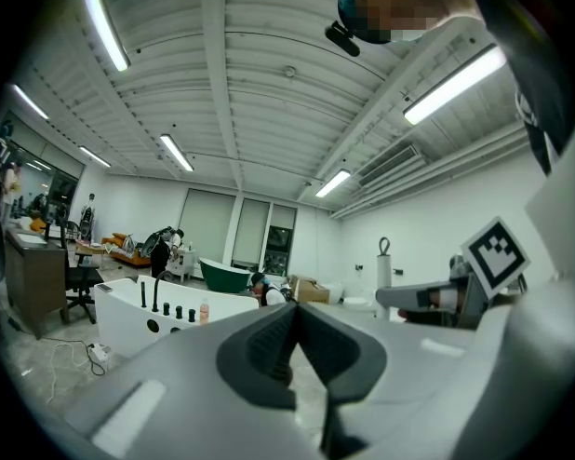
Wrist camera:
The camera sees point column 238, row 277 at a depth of 3.041 m.
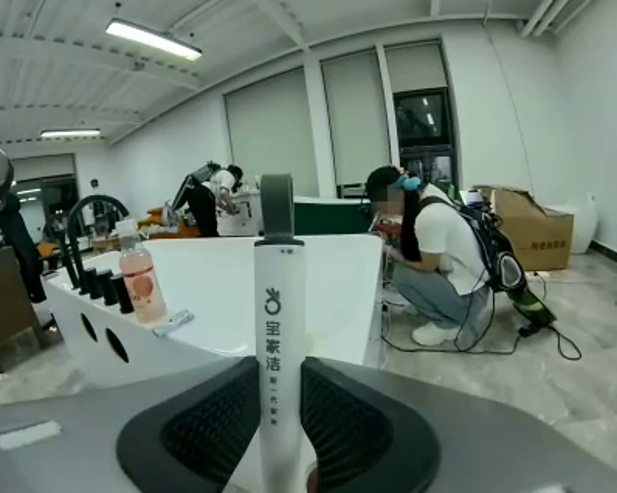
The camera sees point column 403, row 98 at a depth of 2.640 m.
